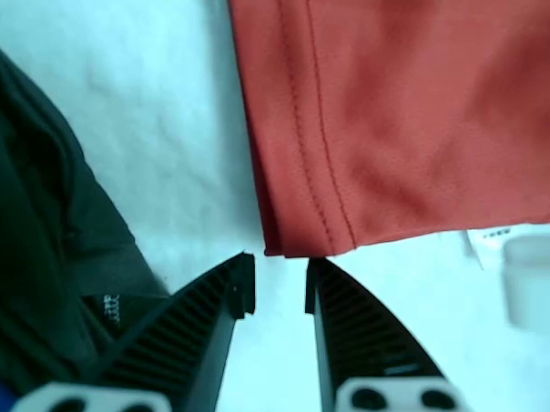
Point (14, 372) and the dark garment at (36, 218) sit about 5cm from each other.
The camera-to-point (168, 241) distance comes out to 14cm.
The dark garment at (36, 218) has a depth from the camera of 10cm.
